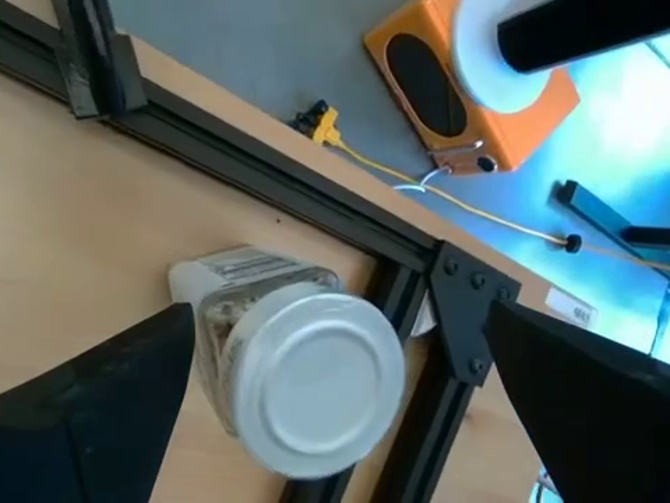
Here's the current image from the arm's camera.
[request] how much to move the arm left or right and up or down so it lines up with the white jar
I need it in millimetres.
[reply] 9 millimeters to the left and 5 millimeters down.
